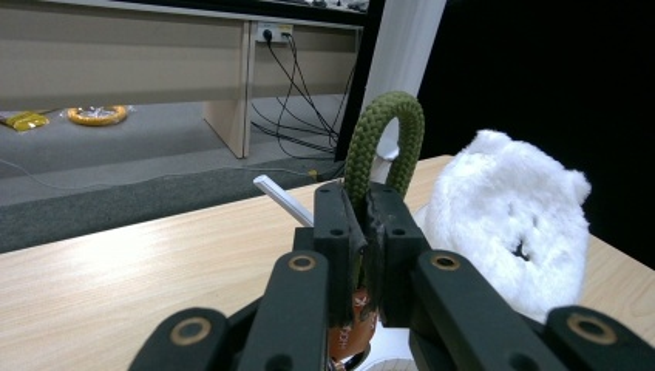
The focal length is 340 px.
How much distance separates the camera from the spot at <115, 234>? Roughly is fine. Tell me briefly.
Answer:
I'd estimate 331 millimeters.
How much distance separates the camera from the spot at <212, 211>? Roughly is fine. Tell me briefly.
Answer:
I'd estimate 388 millimeters.
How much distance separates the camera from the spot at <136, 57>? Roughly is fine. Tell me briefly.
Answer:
I'd estimate 1212 millimeters.
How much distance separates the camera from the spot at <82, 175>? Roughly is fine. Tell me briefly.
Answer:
I'd estimate 1372 millimeters.
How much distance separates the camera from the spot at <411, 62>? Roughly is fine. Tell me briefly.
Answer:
I'd estimate 119 millimeters.
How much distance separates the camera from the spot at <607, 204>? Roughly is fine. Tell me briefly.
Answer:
I'd estimate 876 millimeters.
